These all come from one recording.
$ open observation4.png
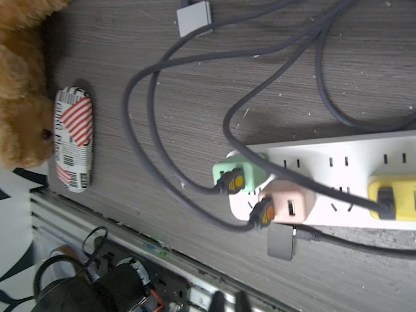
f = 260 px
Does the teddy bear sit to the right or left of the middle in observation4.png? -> left
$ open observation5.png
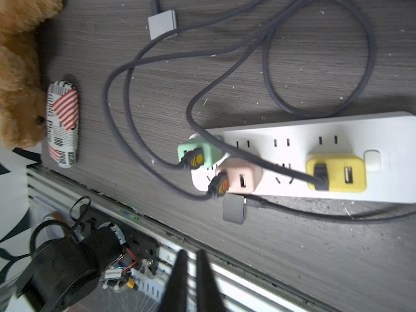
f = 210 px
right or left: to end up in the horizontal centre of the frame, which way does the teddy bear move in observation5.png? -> right
